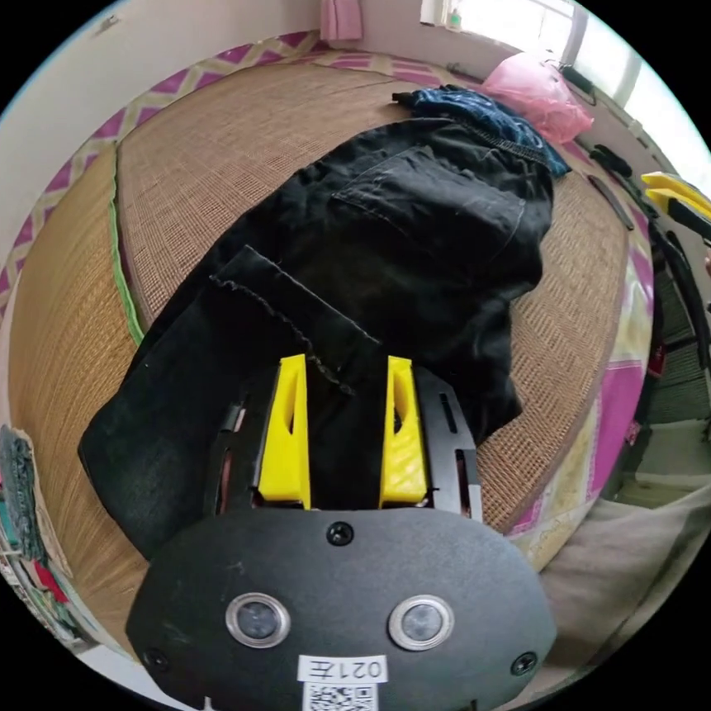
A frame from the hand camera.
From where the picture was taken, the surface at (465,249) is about 18.8 cm away.
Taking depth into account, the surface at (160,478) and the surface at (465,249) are 35.9 cm apart.
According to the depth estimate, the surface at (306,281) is 19.5 cm from the camera.
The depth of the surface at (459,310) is 18.2 cm.
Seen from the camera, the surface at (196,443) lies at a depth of 16.4 cm.
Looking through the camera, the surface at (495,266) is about 18.7 cm away.
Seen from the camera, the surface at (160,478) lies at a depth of 15.5 cm.
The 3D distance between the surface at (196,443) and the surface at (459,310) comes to 25.2 cm.
